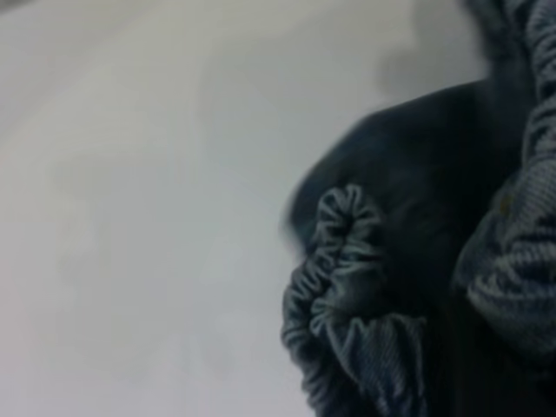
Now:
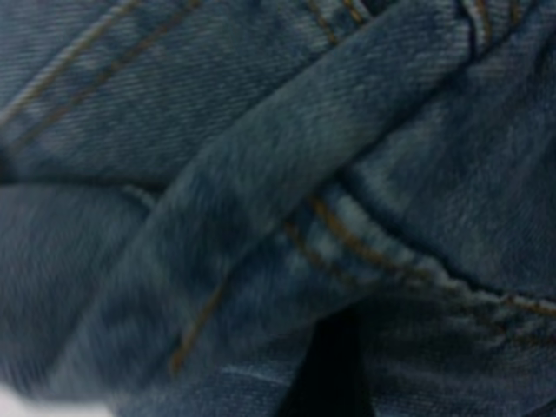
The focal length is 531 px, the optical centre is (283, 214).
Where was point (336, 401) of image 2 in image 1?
on the gripper
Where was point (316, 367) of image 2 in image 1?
on the gripper
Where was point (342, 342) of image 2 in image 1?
on the gripper
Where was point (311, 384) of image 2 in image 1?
on the gripper
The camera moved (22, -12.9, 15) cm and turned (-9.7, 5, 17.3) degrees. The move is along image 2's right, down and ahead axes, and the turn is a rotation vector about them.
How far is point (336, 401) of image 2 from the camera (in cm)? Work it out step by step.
Match in image 1: it moves with the camera, so can't triangulate
Depth by eye ≈ 8.4 cm
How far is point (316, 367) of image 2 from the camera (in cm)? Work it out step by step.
Match in image 1: it moves with the camera, so can't triangulate
Depth by eye ≈ 9.4 cm
